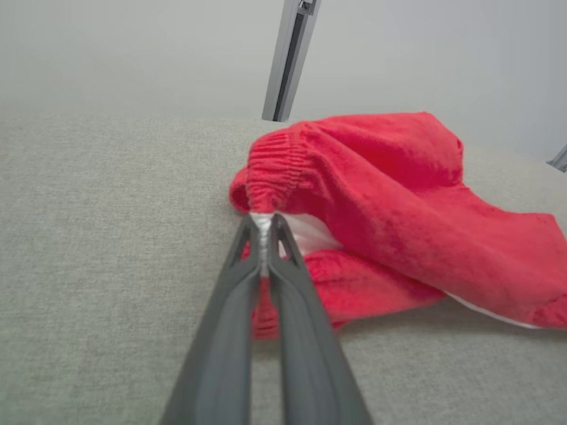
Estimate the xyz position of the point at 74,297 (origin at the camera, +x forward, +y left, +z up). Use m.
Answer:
(0.140, 0.105, -0.043)

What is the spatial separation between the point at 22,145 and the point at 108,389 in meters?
0.22

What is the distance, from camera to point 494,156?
0.44m

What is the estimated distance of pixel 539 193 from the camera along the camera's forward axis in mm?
362

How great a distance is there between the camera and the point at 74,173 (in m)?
0.21

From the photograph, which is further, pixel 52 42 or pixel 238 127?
pixel 52 42

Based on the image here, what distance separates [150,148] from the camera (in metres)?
0.26

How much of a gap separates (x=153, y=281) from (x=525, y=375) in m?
0.22

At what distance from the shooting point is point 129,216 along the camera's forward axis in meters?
0.19

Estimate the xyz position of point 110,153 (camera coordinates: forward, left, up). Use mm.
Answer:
(238, 147, 50)

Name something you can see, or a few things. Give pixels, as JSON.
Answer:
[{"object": "pinched elastic waistband", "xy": [277, 172]}]

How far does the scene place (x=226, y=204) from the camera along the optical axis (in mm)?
214

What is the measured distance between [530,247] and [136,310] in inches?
11.09

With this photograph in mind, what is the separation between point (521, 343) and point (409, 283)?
0.286 feet

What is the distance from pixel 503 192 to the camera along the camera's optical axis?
1.098ft

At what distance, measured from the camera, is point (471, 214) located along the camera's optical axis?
23.9 cm

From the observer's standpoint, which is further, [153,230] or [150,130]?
[150,130]

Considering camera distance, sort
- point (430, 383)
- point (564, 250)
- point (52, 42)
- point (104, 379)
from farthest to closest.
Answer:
point (52, 42)
point (564, 250)
point (430, 383)
point (104, 379)
